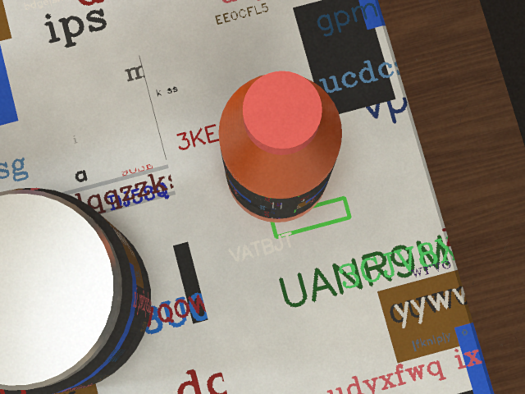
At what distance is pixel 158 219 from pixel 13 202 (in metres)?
0.114

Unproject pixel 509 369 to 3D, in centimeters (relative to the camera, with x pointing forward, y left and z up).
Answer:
(131.8, -30.2, -21.2)

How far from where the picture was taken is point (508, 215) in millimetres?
1346

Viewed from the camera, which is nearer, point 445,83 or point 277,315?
point 277,315

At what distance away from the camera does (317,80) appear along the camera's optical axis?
55.2 cm

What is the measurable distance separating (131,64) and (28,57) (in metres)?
0.053

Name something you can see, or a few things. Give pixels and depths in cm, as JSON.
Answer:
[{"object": "bottle", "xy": [279, 145], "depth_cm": 40.4}]

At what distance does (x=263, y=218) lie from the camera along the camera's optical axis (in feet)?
1.751

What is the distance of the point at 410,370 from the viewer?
530 millimetres

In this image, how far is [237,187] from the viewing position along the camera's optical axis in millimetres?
479

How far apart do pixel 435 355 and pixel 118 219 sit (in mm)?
171

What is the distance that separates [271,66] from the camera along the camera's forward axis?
1.813ft

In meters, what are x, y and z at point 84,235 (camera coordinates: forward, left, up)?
(0.437, 0.072, -0.015)

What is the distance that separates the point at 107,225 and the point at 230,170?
2.27 inches

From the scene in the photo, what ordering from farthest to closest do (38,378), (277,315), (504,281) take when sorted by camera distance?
(504,281) → (277,315) → (38,378)

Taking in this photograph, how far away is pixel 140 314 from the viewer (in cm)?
49.1

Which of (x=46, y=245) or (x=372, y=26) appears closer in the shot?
(x=46, y=245)

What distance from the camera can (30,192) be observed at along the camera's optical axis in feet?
1.444
